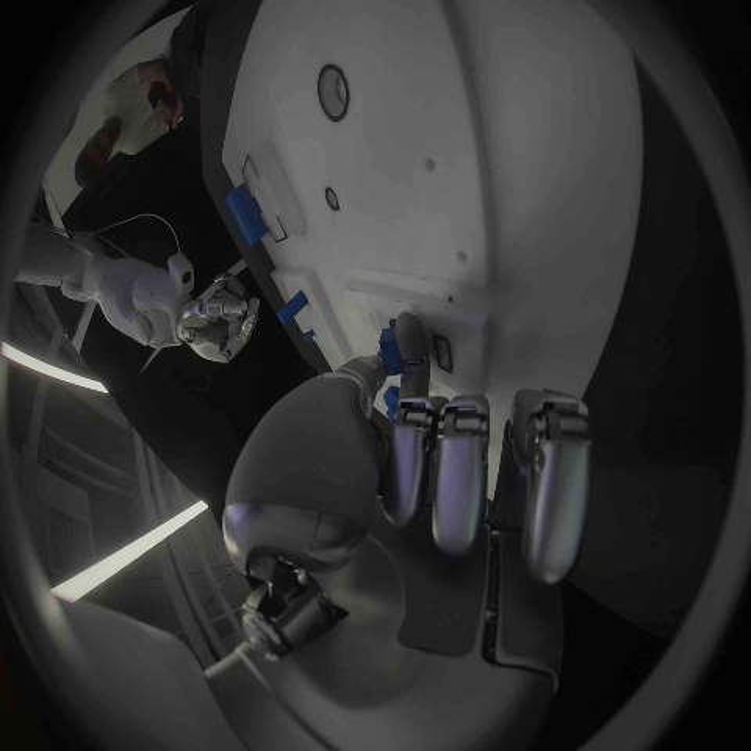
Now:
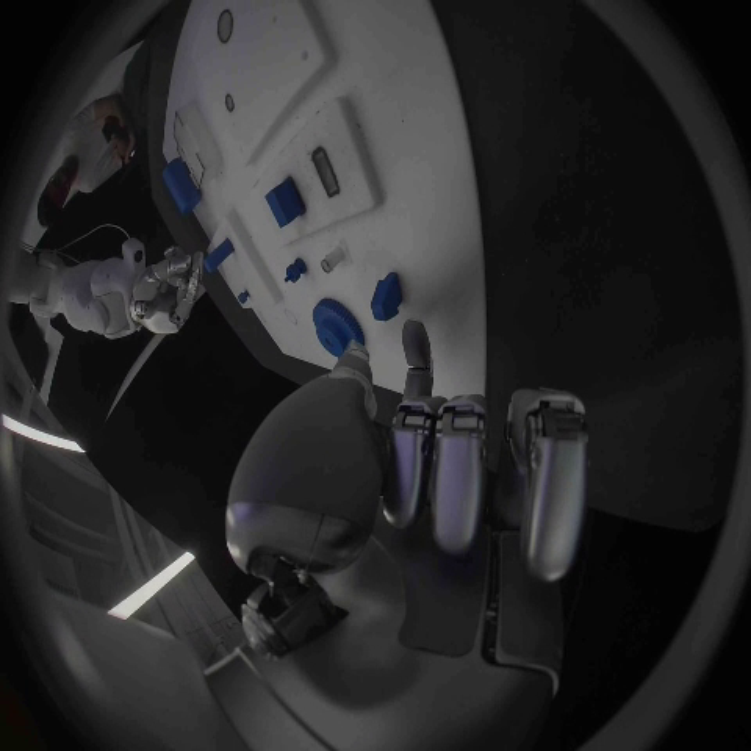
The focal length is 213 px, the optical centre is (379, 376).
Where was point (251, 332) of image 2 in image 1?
[300, 336]
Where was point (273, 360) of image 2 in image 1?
[319, 365]
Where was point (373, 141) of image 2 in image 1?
[497, 361]
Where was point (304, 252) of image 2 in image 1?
hidden
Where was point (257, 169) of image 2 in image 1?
[354, 268]
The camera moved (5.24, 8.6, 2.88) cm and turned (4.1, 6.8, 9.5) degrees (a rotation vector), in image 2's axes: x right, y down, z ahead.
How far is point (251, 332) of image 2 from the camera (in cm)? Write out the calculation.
In image 1: (300, 336)
Lens distortion: too large to triangulate
Depth by eye ≈ 49.9 cm
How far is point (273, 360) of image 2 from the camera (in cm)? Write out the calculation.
In image 1: (319, 365)
Lens distortion: too large to triangulate
Depth by eye ≈ 54.9 cm
